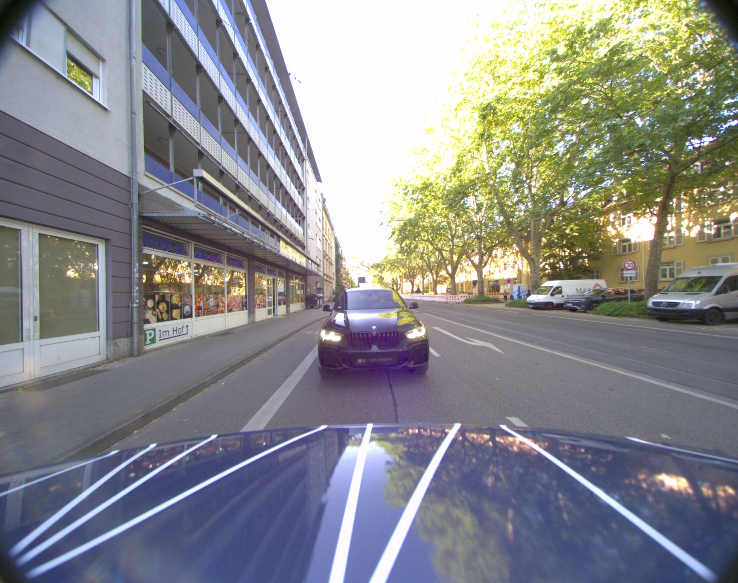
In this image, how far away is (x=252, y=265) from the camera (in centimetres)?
1220

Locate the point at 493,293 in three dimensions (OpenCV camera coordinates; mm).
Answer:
(19408, -103, 40742)

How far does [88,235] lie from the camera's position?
188 inches

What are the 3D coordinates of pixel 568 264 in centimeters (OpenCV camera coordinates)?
(2370, -358, 3108)

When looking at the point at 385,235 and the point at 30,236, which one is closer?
the point at 30,236

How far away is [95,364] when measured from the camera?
498 cm

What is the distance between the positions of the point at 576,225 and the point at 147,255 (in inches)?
1408

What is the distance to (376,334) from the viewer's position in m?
4.11

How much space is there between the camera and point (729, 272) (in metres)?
10.9

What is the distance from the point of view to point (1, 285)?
374cm

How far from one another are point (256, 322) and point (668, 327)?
61.9 ft

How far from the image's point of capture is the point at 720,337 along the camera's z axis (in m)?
8.65

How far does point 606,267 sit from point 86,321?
40.5 meters

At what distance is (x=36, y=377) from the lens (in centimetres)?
407

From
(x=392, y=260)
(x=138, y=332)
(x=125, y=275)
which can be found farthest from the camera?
(x=392, y=260)

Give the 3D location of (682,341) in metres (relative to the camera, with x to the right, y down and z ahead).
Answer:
(9.46, 1.42, 7.87)

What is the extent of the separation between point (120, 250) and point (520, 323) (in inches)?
565

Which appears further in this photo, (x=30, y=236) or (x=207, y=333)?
(x=207, y=333)

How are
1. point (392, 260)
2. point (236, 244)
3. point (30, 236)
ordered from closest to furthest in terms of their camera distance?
point (30, 236) < point (236, 244) < point (392, 260)

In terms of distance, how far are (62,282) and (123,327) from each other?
1.30 metres

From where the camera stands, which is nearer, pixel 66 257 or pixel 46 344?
pixel 46 344

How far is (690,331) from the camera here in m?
10.3

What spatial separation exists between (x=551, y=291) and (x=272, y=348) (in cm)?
2111
